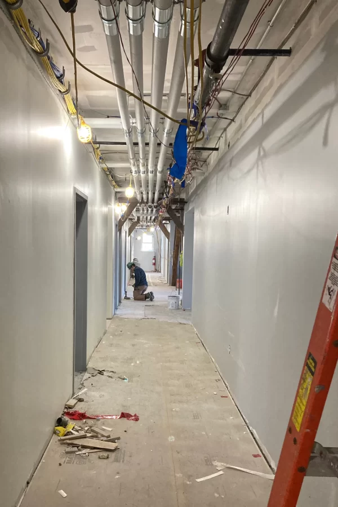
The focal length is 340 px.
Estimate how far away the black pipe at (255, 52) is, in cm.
205.3
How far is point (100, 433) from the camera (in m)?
2.62
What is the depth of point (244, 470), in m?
2.22
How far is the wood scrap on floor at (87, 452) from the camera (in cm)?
239.8
